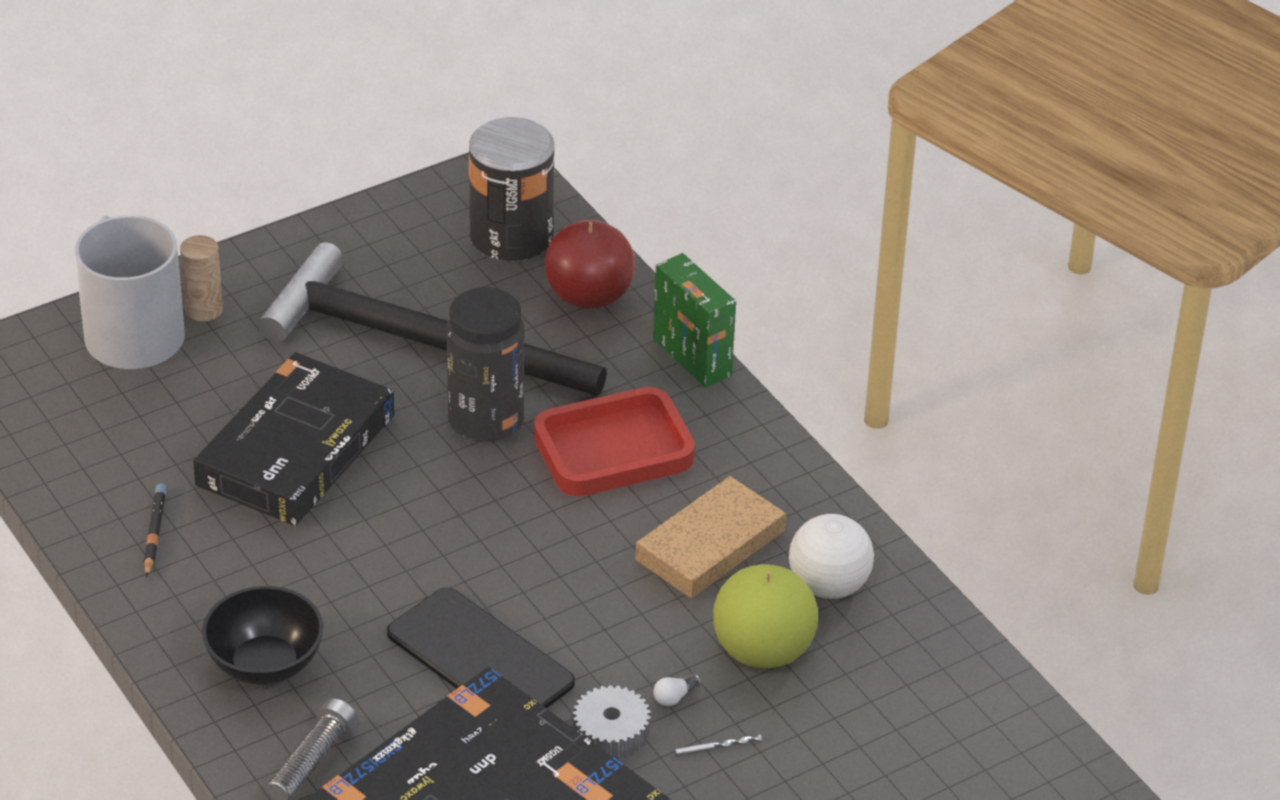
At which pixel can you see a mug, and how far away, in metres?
(130, 291), 2.860 metres

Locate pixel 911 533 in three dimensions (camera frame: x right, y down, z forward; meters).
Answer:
(0.298, 0.146, 3.783)

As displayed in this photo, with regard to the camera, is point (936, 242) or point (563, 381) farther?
point (936, 242)

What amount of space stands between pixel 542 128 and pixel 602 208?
47.04 inches

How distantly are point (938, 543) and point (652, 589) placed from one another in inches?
42.65

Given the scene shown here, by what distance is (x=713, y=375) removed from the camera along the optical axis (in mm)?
2912

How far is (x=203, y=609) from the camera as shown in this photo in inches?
106.63

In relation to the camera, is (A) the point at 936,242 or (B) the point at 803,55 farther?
(B) the point at 803,55

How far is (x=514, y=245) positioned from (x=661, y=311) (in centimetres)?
16.6

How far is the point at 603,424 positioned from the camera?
2.875 metres

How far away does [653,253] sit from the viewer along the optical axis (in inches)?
162.60

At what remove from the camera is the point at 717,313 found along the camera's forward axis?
9.404 feet

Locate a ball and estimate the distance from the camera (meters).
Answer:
[832,555], 2.688 meters

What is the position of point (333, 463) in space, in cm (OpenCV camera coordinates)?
(-24.9, 5.2, 280.3)

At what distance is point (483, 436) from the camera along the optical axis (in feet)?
9.343

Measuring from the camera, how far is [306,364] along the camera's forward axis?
288.1 cm

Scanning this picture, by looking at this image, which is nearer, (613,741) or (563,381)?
(613,741)

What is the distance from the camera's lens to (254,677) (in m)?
2.615

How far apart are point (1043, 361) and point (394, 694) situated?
153.0cm
